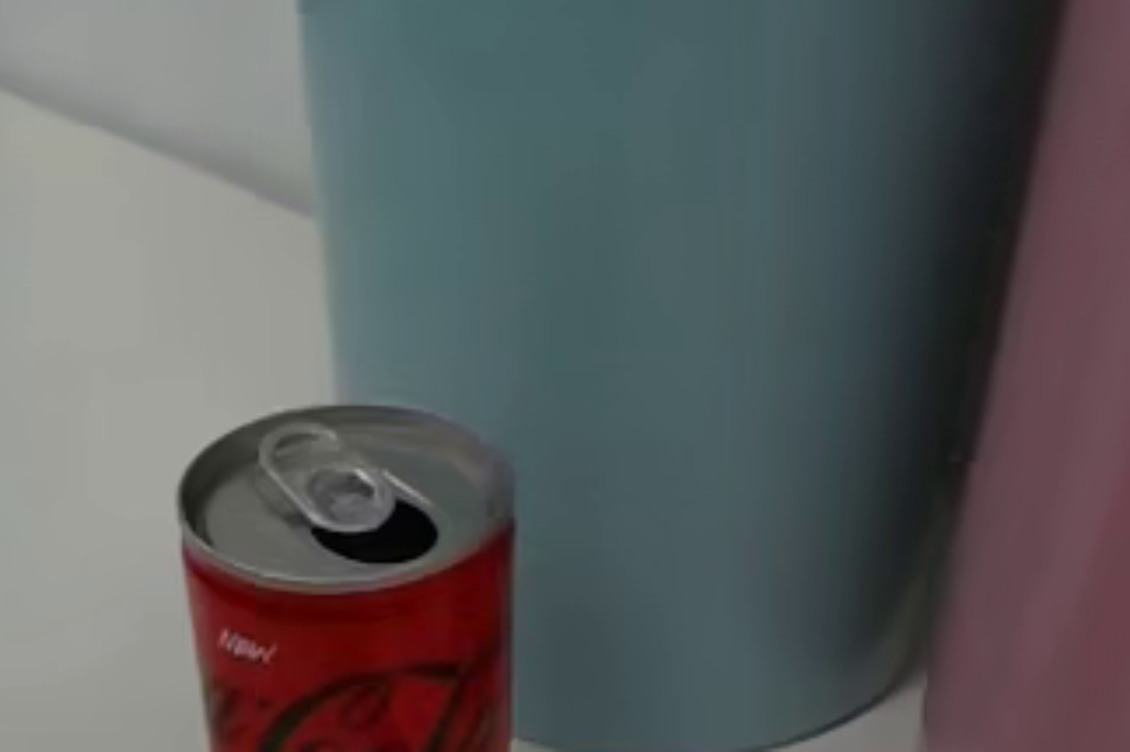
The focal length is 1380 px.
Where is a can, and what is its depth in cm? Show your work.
Pixel: (351, 704)
Edges: (204, 715), (509, 715)
Size in pixels = 509 - 204 = 305 px
Real size ≈ 4.9 cm
Depth = focal length · real size / size in pixels = 1380 · 4.9 / 305 = 22.2 cm
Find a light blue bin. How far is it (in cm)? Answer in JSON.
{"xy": [634, 117], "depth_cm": 22.5}
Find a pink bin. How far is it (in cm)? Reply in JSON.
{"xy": [1124, 330], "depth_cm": 18.2}
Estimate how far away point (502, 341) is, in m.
0.259
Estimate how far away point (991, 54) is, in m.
0.225
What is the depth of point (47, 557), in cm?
38.4
